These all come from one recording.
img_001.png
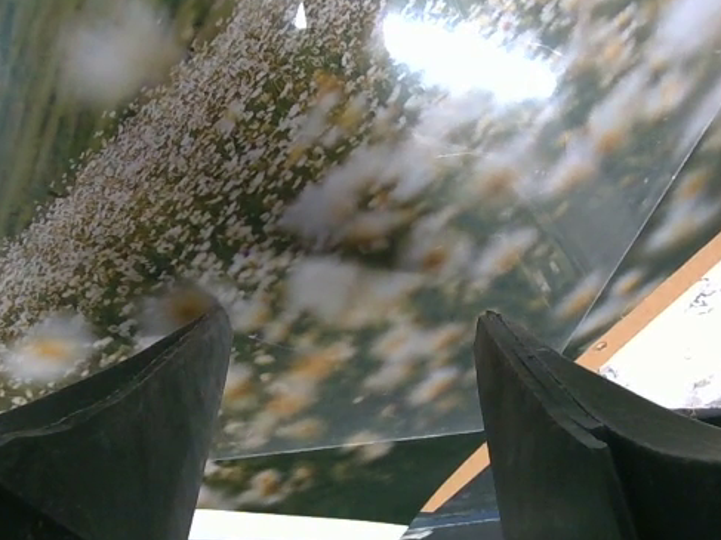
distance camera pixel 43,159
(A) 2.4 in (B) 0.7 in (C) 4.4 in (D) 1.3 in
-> C
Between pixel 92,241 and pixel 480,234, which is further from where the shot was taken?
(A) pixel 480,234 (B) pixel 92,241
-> A
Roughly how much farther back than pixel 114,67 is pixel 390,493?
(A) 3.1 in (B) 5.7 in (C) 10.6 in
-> B
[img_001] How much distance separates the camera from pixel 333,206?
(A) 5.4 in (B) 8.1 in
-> A
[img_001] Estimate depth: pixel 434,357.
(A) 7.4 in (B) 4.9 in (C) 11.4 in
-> A
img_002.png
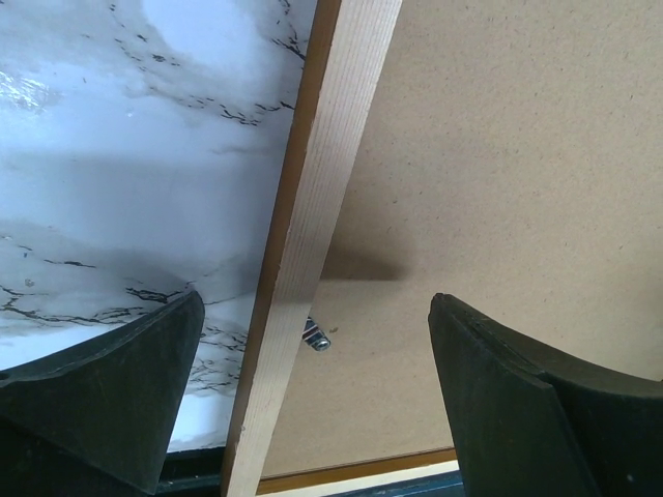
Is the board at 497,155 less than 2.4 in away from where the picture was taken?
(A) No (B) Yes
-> A
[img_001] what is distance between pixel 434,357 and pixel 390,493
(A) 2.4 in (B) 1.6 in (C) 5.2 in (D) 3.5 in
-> D
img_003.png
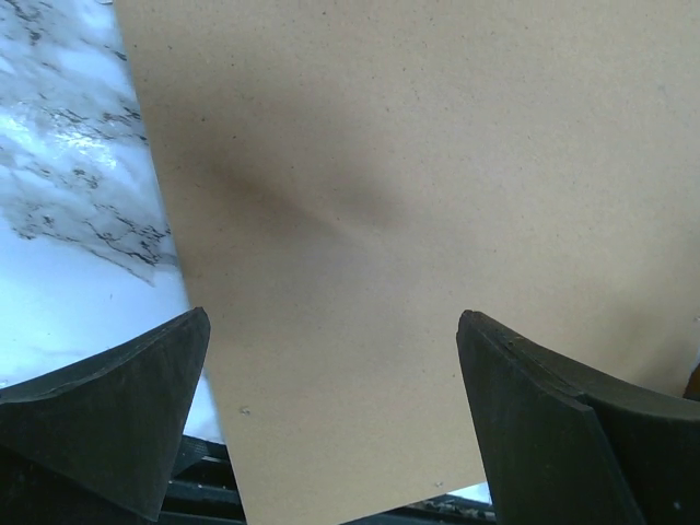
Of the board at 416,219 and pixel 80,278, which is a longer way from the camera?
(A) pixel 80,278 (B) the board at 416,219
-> B
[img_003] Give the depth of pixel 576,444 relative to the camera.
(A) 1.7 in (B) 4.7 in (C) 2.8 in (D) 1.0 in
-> C
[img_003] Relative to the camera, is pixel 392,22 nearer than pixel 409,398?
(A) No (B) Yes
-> B
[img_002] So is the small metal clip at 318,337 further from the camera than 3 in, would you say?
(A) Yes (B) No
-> A
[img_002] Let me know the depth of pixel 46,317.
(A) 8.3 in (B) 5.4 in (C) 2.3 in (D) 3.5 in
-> B
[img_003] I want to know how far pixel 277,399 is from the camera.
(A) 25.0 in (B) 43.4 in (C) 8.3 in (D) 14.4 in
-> C
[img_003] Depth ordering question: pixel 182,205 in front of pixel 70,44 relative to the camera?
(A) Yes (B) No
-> B
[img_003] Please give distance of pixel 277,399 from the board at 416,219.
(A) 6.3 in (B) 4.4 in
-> B
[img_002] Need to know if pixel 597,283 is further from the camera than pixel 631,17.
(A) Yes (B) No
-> A
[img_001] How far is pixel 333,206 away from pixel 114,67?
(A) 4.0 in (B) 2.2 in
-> B
